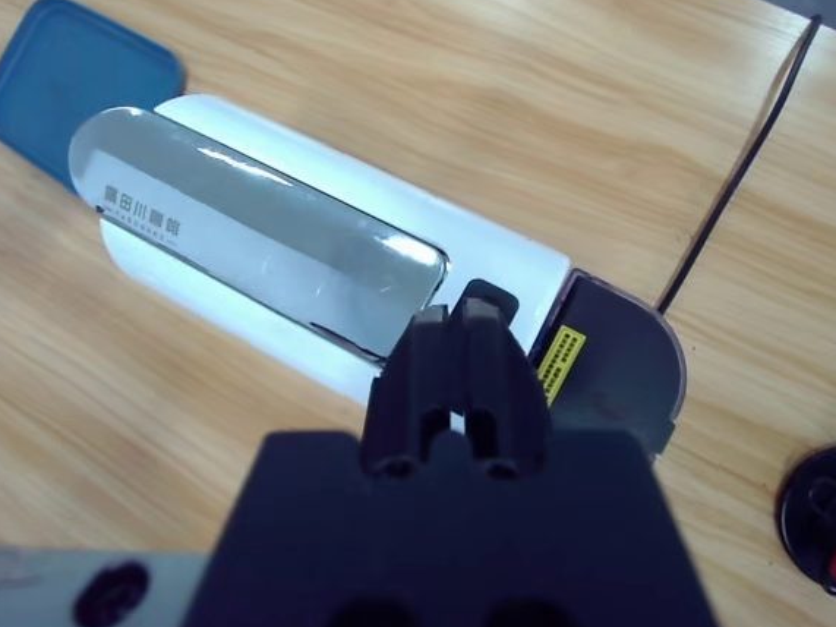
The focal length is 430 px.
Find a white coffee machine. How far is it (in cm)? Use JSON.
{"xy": [321, 295], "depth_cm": 16.2}
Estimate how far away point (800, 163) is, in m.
0.347
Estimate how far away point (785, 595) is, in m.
0.331
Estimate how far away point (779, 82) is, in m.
0.353
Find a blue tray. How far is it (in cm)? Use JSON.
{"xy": [65, 68], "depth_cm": 45.2}
